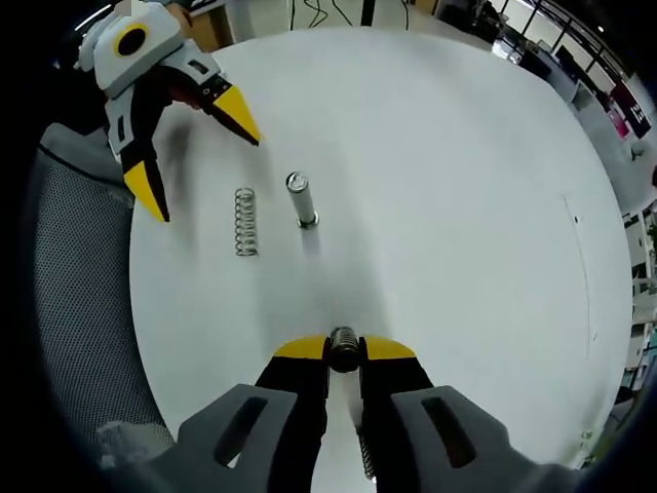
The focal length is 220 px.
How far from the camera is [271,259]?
15.4 cm

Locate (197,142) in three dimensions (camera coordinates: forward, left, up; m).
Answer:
(0.187, 0.154, 0.114)

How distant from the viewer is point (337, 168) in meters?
0.175

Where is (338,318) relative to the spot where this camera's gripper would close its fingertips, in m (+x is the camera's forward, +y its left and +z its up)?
(0.018, 0.002, 0.011)

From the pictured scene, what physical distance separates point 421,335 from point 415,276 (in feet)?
0.145

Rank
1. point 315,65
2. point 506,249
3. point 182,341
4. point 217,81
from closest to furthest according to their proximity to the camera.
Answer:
point 217,81
point 182,341
point 506,249
point 315,65

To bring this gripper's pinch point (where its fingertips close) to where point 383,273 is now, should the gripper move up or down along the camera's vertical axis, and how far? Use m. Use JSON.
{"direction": "up", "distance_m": 0.041}

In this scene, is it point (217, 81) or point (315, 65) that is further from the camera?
point (315, 65)

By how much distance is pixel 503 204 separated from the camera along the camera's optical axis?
0.172 meters

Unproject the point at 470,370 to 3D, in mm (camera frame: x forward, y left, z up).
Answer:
(131, -110, -103)

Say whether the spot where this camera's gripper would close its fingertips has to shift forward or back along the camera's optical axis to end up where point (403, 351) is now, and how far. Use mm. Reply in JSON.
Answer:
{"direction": "back", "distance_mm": 39}

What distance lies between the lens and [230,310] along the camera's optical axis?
14.3 centimetres

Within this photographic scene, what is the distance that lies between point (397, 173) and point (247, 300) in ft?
0.521

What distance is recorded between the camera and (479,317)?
0.469 feet

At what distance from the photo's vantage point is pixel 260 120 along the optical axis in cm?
19.2

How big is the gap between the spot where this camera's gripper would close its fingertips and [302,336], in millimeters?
31

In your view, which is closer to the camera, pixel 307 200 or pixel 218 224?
pixel 307 200

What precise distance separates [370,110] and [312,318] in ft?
0.679

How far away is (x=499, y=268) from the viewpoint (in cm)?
15.4

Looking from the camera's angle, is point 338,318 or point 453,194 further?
point 453,194

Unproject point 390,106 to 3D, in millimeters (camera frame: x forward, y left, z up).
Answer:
(201, -61, 153)

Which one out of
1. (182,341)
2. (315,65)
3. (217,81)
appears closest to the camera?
(217,81)

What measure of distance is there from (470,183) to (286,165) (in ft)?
0.569

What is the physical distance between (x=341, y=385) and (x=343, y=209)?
0.431ft

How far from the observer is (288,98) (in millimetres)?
202

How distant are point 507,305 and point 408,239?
117 millimetres

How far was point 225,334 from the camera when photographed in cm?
13.8
